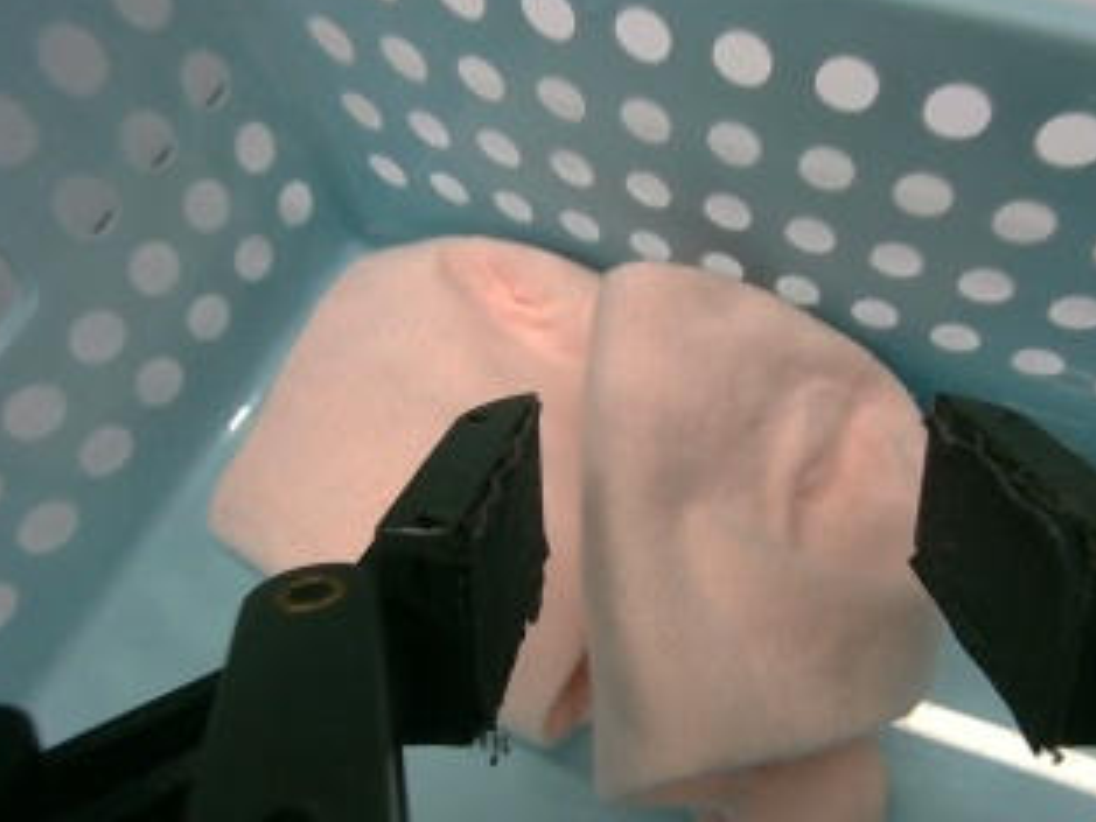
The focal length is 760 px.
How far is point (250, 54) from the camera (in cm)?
13.5
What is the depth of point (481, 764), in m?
0.13
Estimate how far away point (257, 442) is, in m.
0.14
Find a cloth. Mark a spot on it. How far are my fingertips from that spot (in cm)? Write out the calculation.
Where the fingertips would meet: at (726, 446), depth ≈ 11.2 cm
Cloth: at (733, 638), depth ≈ 10.5 cm
Ahead = object depth - fingertip depth = 10.5 - 11.2 = -0.7 cm
Right of the fingertips ≈ 0.0 cm
Down from the fingertips ≈ 2.6 cm
Distance = sqrt(ahead^2 + right^2 + down^2) = sqrt((-0.7)^2 + 0.0^2 + 2.6^2) = 2.7 cm
